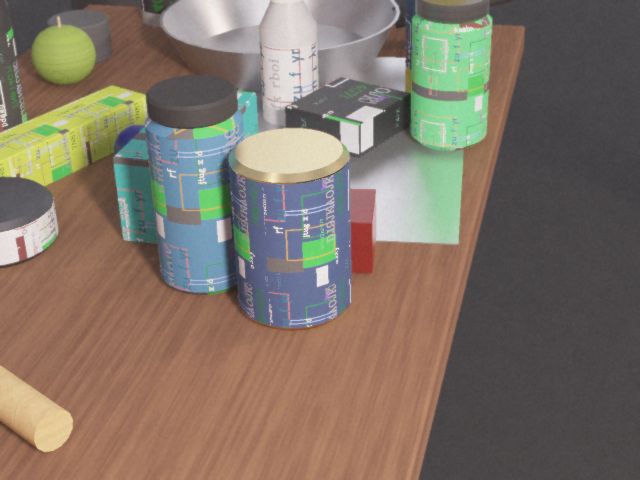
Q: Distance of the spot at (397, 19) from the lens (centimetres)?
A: Around 110.1 cm.
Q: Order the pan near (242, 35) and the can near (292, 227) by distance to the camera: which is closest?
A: The can.
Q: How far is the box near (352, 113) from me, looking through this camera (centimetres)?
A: Around 93.6 cm.
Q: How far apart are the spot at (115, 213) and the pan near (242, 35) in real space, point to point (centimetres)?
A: Around 39.9 cm.
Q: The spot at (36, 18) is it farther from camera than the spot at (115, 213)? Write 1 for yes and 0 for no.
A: 1
